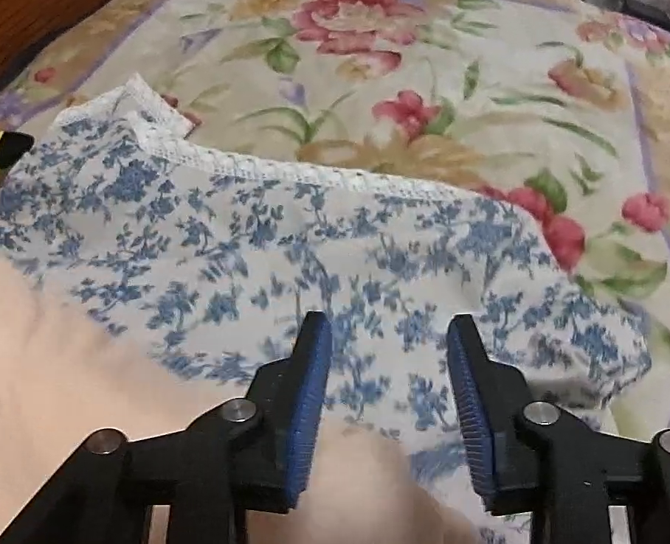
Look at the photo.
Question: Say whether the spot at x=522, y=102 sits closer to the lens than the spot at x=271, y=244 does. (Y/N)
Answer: N

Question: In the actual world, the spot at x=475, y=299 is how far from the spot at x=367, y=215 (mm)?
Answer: The vector from the spot at x=475, y=299 to the spot at x=367, y=215 has a length of 160 mm.

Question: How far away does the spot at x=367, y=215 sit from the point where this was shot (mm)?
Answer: The z-distance from the camera to the spot at x=367, y=215 is 506 mm.

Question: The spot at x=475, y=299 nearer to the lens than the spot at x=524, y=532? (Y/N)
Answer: N

